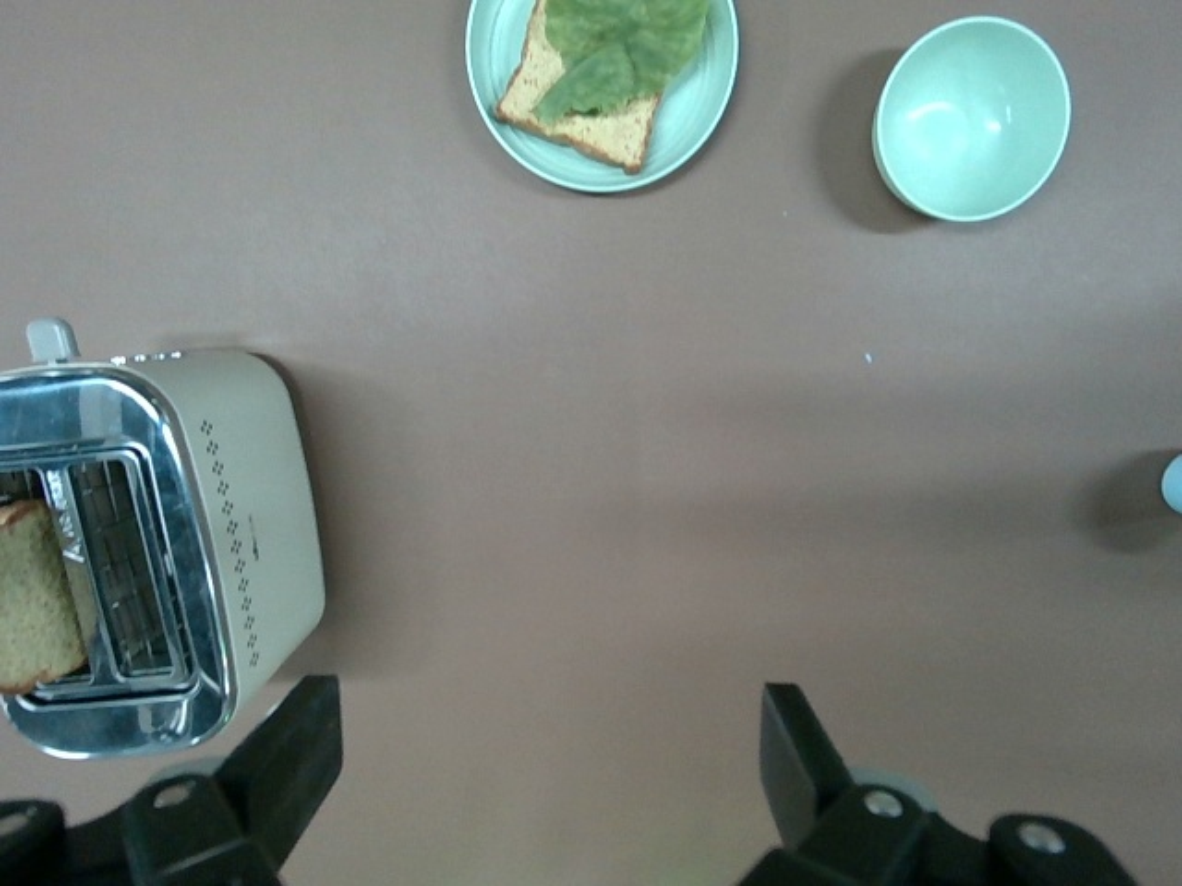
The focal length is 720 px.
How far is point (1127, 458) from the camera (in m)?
0.598
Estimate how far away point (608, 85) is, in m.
0.513
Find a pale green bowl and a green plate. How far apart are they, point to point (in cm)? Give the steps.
Pale green bowl: at (974, 106), depth ≈ 53.2 cm
Green plate: at (695, 100), depth ≈ 54.0 cm
Gap across the image ≈ 20.8 cm
Depth gap = 54.0 - 53.2 = 0.8 cm
Distance = √(gap across the image² + depth gap²) = √(20.8² + 0.8²) = 20.8 cm
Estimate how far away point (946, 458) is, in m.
0.599
